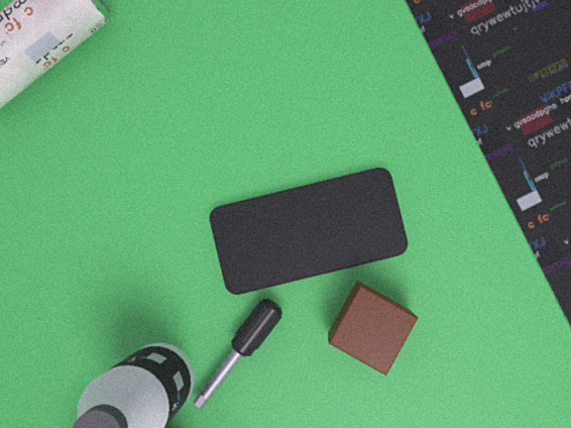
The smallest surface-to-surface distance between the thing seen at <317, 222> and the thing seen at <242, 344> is 8 millimetres.
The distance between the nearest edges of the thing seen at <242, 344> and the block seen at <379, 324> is 39 millimetres.
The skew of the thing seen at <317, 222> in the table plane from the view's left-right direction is 14 deg.
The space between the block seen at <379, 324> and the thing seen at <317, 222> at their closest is 11 millimetres.
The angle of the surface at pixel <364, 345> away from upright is 90 deg.
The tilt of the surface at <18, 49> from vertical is 57 deg.
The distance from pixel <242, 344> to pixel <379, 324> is 111 millimetres.
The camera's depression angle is 86 deg.
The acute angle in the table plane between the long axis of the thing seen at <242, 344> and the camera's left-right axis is 53 deg.
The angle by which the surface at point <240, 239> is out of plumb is 90 deg.
